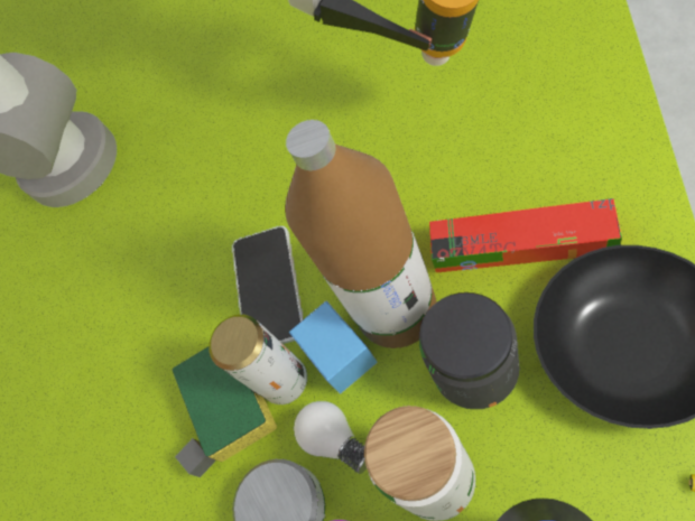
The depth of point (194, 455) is 666 mm.
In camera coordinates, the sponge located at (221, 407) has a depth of 668 mm.
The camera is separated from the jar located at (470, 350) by 558 mm.
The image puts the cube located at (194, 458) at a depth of 665 mm.
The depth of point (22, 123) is 779 mm.
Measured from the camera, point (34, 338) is 813 mm away.
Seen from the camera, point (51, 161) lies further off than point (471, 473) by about 242 mm.
